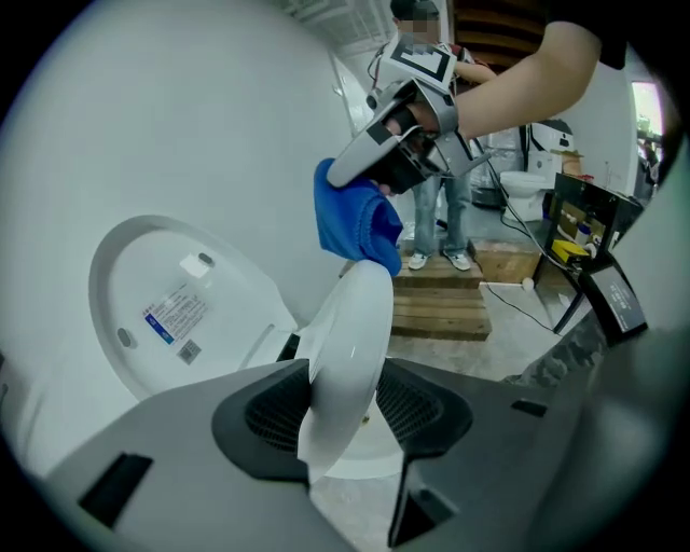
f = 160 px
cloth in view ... Yes
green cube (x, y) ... Not in this picture
